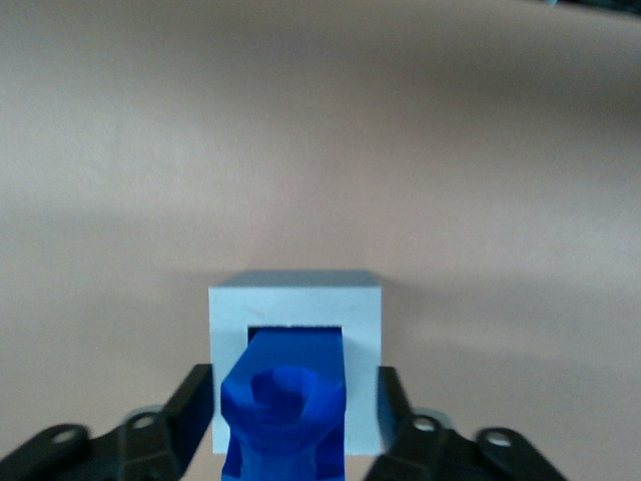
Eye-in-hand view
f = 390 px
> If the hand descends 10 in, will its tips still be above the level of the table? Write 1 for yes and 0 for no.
0
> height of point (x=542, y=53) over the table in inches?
0.0
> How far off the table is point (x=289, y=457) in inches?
6.7
